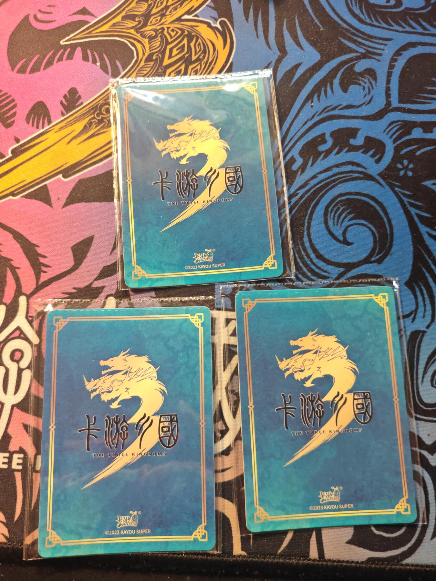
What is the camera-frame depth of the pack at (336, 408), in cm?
16.6
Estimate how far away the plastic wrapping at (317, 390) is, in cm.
16.6
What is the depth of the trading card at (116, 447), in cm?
16.3
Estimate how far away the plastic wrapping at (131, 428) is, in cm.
16.3
